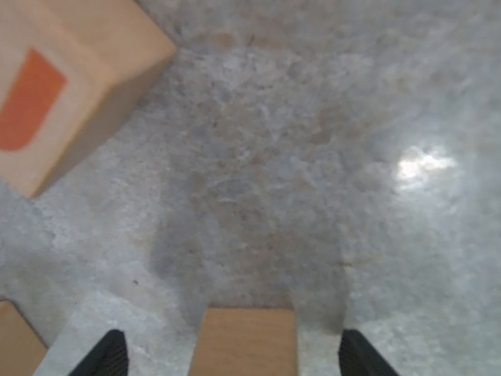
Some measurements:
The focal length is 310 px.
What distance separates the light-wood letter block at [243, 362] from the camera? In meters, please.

0.088

